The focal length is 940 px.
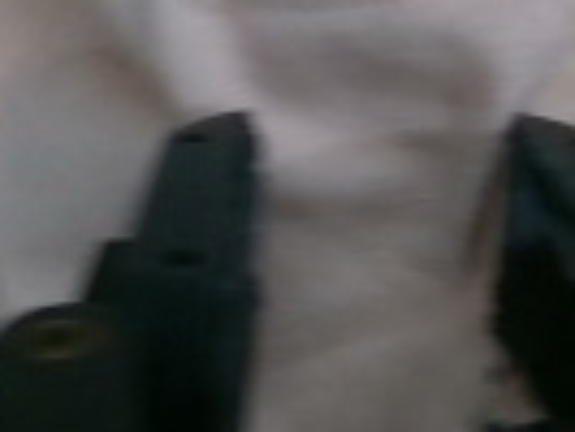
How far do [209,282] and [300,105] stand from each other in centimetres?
6.3

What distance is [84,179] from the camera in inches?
5.95

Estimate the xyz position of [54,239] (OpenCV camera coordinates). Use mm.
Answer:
(-37, 4, 151)

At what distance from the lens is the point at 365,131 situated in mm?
135

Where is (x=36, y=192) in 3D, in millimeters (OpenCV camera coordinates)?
(-40, -4, 152)

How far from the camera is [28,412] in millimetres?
64

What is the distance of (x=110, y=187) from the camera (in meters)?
0.15

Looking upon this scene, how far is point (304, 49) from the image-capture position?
0.427ft

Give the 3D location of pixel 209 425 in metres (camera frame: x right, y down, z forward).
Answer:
(-0.006, 0.017, 0.078)

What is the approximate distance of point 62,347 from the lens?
71 millimetres

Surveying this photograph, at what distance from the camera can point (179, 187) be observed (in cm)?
9.0

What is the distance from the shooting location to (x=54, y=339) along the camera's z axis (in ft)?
0.24

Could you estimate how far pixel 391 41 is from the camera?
0.13m
